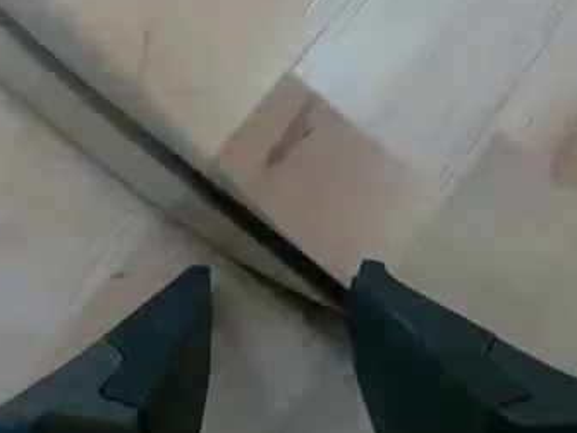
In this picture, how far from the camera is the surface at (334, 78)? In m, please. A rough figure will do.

I'd estimate 0.12 m.

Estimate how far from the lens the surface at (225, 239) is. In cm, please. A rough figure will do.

Looks like 11 cm.

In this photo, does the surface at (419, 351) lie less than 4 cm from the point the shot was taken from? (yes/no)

no

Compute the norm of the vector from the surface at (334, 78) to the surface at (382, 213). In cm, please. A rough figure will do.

Approximately 3 cm.

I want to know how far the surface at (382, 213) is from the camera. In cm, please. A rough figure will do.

The camera is 12 cm from the surface at (382, 213).

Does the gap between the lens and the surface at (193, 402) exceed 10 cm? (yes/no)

no

